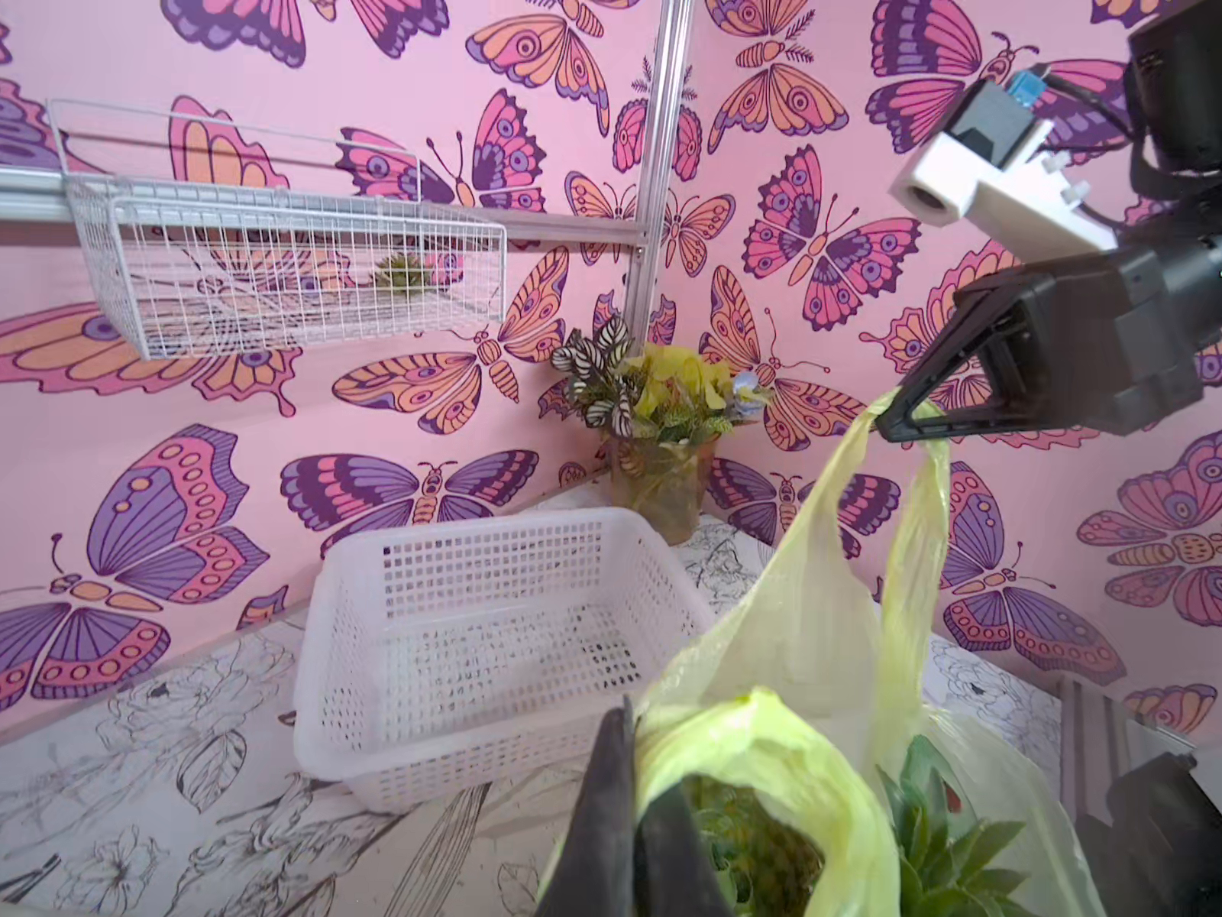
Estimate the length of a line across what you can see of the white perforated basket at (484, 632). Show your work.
Physical size ≈ 24.6 cm
Opposite edges: (485, 518), (514, 773)
Apparent size = √((514 − 485)² + (773 − 518)²) = 257 px
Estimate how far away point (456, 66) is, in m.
0.56
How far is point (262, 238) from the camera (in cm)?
47.0
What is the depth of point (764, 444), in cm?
83.0
